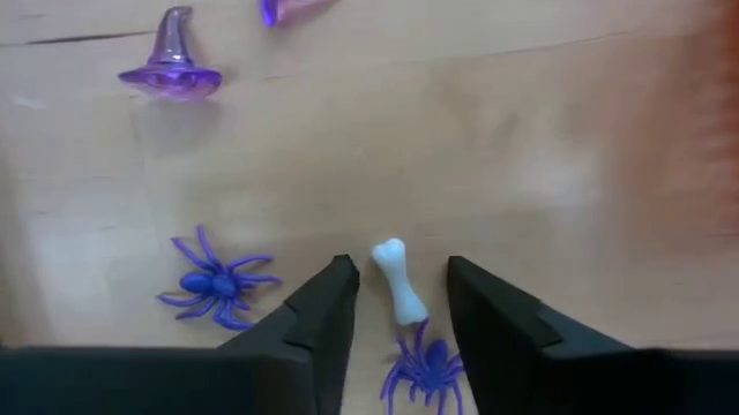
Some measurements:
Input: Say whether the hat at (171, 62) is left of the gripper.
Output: Yes
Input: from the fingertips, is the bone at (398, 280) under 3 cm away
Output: Yes
